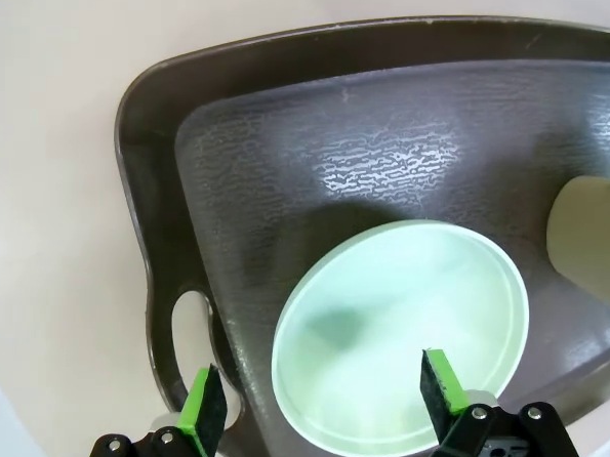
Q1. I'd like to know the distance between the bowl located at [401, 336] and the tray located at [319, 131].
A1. 111 mm

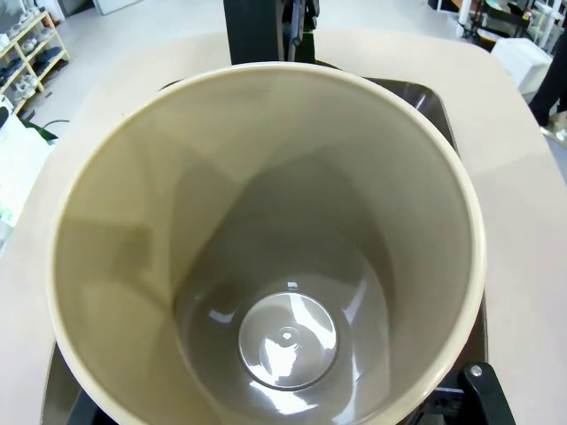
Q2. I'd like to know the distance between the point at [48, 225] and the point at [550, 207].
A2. 481 mm

